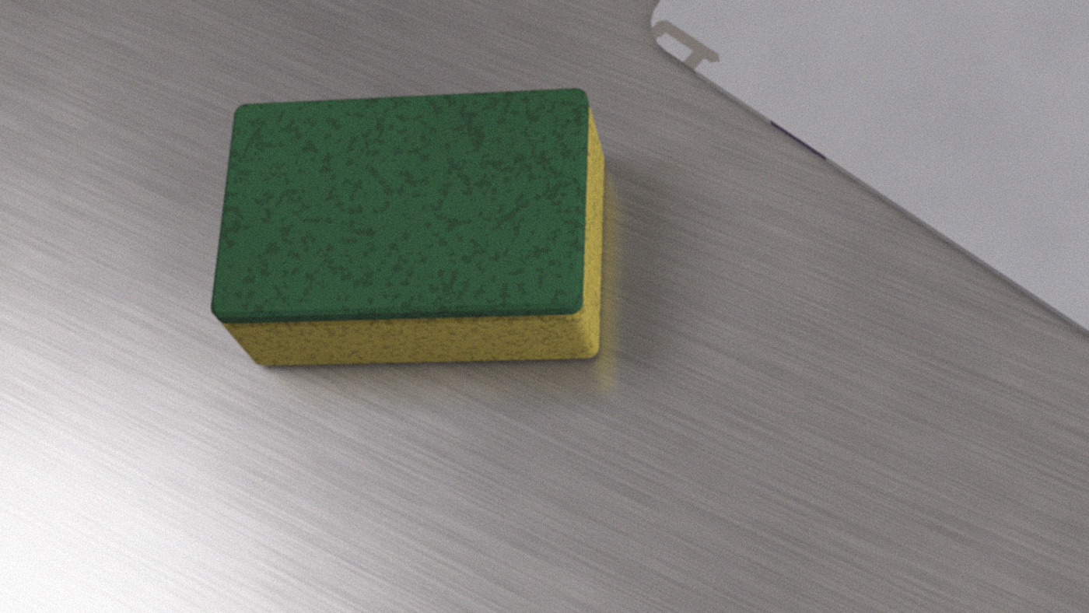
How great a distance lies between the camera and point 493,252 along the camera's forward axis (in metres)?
0.409

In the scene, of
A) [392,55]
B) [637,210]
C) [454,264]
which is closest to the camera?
[454,264]

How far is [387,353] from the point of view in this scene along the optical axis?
43.2 cm

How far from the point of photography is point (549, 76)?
0.466 metres

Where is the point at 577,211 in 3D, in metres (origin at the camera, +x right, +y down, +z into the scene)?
(0.008, -0.022, 0.409)

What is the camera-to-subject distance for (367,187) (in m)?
0.421

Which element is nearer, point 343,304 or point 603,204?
point 343,304

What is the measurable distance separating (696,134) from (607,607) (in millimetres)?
126

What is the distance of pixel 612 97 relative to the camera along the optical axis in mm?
460

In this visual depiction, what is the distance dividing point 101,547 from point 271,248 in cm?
8.8

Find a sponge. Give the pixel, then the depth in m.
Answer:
(413, 229), 0.414 m

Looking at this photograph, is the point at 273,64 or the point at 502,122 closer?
the point at 502,122

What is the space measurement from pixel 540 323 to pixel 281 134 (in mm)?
82

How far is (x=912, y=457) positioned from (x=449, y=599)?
11.5 cm

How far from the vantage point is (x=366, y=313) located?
0.409 metres

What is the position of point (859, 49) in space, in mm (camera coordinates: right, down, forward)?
(82, -67, 451)

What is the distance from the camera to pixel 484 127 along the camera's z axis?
1.385 feet

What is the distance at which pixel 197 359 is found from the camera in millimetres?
450
